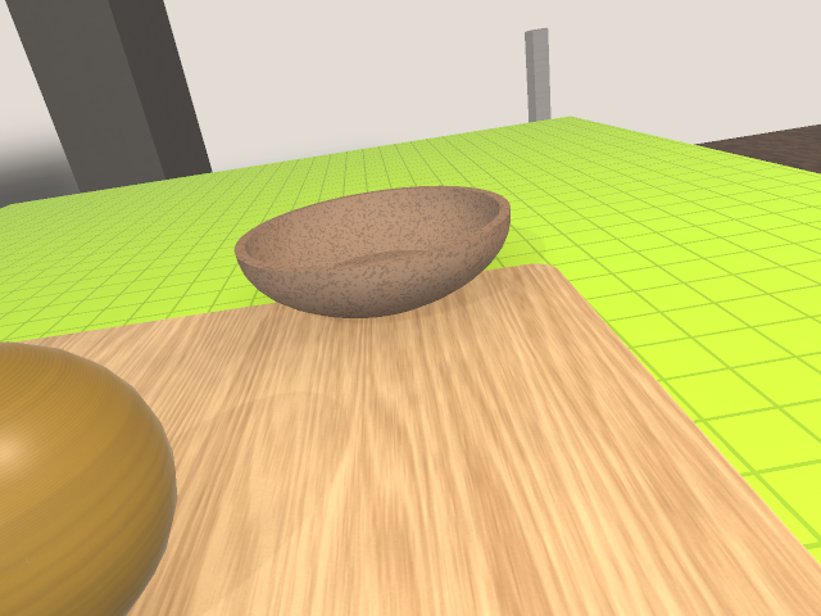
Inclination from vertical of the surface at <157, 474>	2 degrees
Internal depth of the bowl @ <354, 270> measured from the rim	0.030 meters
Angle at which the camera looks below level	24 degrees
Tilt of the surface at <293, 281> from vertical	7 degrees
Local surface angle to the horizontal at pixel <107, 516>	77 degrees
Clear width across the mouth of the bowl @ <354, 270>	0.121 meters
